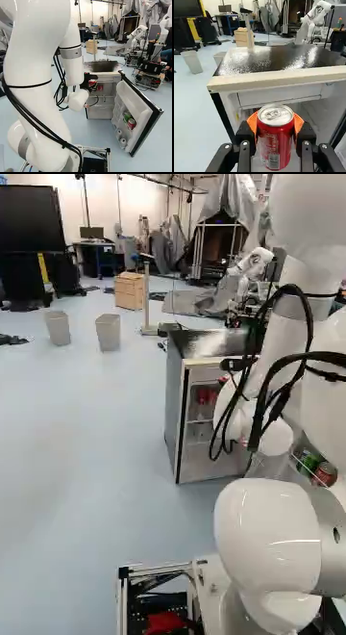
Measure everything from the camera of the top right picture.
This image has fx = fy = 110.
Distance (point <221, 161>, the red drink can @ <275, 144>) (centimetres)	7.2
closest to lens, the red drink can @ <275, 144> or point <298, 52>	red drink can @ <275, 144>
point <198, 63> distance from viewpoint (centimetres)	232.9
point <266, 78> z-depth (centimetres)	29.0
